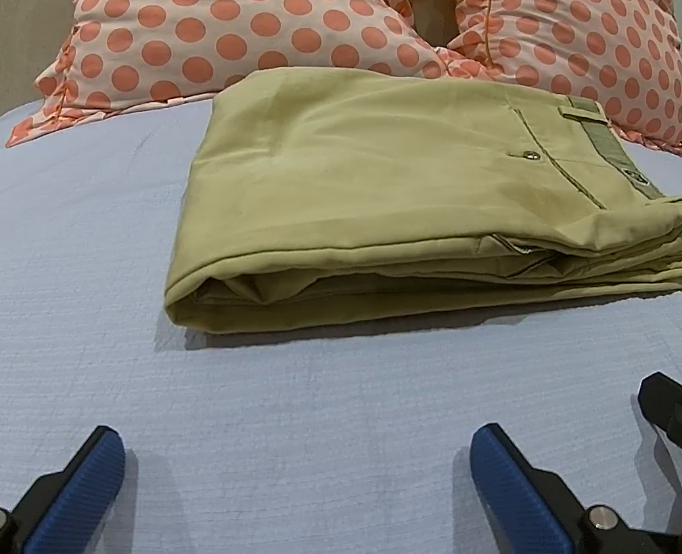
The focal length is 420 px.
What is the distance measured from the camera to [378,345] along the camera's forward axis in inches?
5.64

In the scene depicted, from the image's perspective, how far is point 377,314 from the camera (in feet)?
0.494

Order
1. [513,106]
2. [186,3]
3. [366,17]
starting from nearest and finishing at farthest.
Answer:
[513,106]
[186,3]
[366,17]

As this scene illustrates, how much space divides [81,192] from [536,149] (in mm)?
303

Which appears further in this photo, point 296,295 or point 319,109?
point 319,109

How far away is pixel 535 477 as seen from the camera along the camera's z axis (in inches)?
3.14

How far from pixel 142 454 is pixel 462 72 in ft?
1.628

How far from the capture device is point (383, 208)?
151 mm

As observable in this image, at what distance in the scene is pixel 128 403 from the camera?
0.116m

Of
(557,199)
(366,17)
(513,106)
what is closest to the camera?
(557,199)

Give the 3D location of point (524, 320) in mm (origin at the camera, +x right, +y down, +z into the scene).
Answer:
(76, 17, 159)

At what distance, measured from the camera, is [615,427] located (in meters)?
0.121

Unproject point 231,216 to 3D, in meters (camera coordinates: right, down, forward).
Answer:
(-0.041, -0.024, 0.152)

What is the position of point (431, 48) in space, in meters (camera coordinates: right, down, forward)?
(0.112, -0.273, 0.432)

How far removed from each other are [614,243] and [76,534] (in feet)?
0.725

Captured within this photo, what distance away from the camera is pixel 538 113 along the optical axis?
0.968ft

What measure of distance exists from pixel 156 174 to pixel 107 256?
0.087 metres

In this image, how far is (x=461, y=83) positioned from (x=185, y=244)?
0.254m

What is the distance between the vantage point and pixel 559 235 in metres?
0.147

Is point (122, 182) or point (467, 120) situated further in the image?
point (467, 120)

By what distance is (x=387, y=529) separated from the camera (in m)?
0.094

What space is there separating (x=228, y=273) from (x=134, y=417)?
0.055m

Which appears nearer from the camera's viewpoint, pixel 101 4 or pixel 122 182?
pixel 122 182
